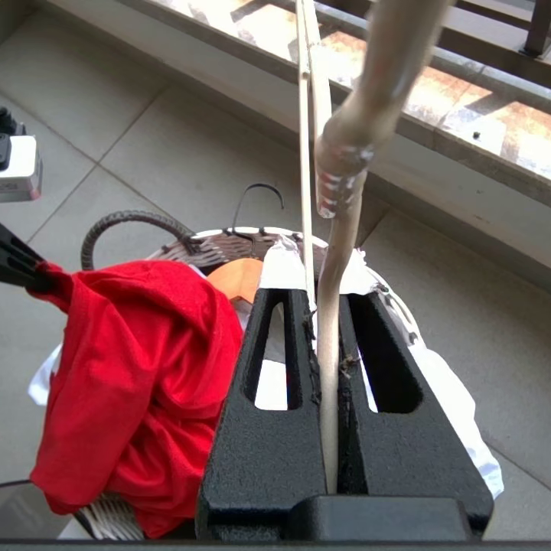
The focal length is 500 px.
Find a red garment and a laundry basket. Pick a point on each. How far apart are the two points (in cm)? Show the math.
Red garment: pixel (138, 367), depth ~ 39.3 cm
Laundry basket: pixel (207, 246), depth ~ 54.2 cm
Offset across the image ~ 11.0 cm
Depth offset = 54.2 - 39.3 = 14.9 cm
Straight-line distance = sqrt(offset across the image**2 + depth offset**2) = sqrt(11.0**2 + 14.9**2) = 18.5 cm
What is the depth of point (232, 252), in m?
0.537
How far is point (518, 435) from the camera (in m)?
0.672
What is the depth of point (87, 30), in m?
1.210
